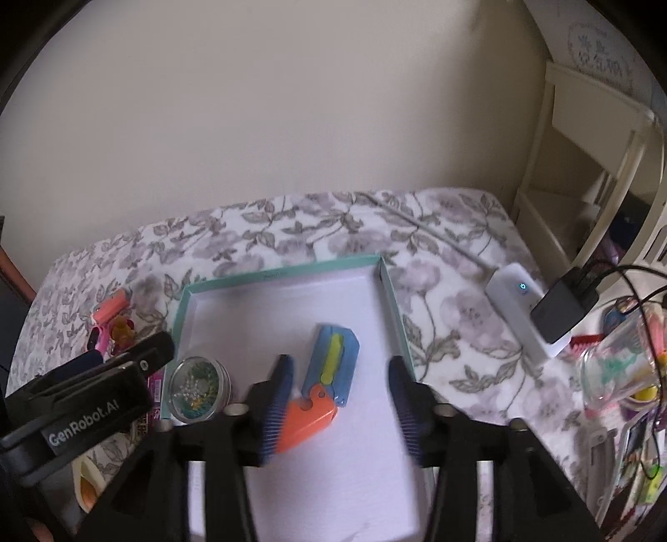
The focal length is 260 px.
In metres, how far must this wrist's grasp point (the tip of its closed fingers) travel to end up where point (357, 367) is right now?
0.105

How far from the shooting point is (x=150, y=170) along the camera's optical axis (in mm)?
348

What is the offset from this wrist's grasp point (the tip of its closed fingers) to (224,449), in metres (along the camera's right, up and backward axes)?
(-0.033, -0.007, 0.072)

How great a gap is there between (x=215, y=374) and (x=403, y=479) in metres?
0.185

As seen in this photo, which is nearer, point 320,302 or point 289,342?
point 289,342

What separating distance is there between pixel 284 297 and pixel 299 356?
72 mm

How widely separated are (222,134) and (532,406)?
0.546m

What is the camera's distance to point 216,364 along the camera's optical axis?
0.206 meters

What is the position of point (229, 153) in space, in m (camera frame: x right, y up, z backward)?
(-0.181, 0.233, -0.350)

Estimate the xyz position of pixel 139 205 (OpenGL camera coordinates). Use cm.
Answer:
(-42.5, 18.9, -40.3)

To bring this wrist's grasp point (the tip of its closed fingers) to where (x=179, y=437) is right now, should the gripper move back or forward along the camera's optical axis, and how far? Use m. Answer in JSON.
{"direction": "back", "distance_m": 0.065}

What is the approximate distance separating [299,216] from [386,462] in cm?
33.0

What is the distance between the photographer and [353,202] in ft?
1.225

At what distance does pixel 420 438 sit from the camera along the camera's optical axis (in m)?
0.068

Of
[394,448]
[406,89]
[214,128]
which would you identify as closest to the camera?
[394,448]

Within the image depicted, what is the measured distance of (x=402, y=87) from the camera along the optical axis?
27.4cm

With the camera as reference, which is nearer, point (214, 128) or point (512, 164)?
point (214, 128)

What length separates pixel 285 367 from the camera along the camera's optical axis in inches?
4.38

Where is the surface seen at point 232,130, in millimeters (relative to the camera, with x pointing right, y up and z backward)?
(-167, 259, -320)

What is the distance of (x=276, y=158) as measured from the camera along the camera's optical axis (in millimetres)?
366

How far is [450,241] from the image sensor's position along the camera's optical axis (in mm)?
307

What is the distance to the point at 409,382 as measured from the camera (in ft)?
0.301

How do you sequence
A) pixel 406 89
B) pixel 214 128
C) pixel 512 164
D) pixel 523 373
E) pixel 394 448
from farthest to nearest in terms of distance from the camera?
pixel 512 164 > pixel 214 128 > pixel 406 89 > pixel 523 373 > pixel 394 448

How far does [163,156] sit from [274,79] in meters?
0.243

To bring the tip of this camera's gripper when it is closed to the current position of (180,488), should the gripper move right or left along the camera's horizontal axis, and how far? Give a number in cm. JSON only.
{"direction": "left", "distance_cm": 4.6}

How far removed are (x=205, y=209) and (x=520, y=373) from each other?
0.547m

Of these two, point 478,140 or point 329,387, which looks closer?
point 329,387
